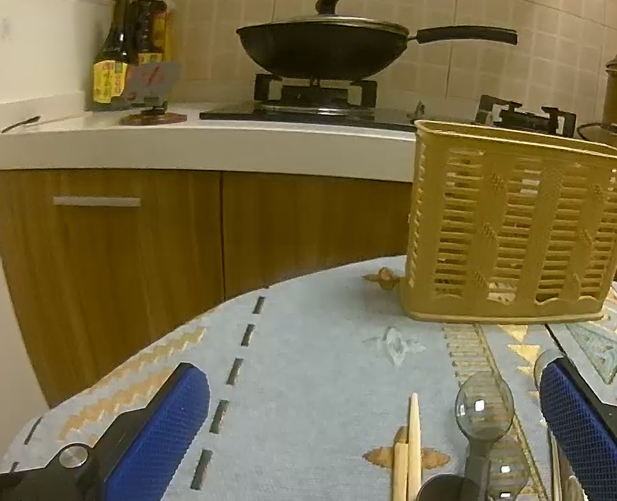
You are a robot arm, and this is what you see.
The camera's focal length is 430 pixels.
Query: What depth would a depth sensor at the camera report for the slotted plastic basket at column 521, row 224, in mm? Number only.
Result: 276
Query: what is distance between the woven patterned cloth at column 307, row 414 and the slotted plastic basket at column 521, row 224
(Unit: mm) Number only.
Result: 195
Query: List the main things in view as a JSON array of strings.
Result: ["pan with a lid", "gas hob", "bottles", "wooden cabinets", "plastic basket", "tablecloth", "chopsticks", "spoons", "gripper fingers"]
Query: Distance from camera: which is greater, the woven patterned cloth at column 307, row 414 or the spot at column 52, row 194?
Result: spot at column 52, row 194
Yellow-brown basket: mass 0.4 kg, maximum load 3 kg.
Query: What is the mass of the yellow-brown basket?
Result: The basket has a mass of 0.4 kg.
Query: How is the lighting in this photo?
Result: The scene is indoors and somewhat dim, but the main objects are still easy to make out.
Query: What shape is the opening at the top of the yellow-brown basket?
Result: Long and roughly rectangular
